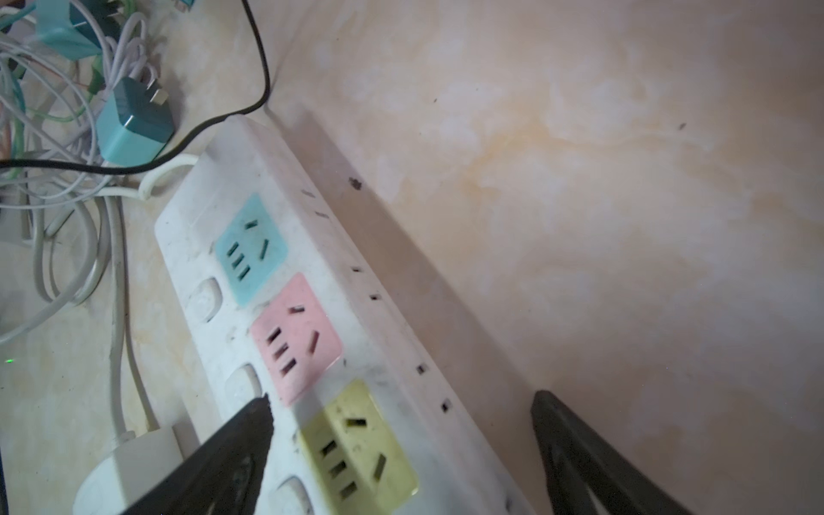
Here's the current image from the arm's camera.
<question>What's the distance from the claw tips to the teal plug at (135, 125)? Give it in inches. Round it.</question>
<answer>10 in</answer>
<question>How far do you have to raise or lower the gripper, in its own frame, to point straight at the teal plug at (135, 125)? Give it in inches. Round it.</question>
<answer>3 in up</answer>
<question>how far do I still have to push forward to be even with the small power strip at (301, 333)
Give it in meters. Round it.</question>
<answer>0.02 m</answer>
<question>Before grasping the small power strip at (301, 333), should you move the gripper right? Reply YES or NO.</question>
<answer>NO</answer>
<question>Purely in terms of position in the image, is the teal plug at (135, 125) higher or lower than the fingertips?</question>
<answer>higher</answer>
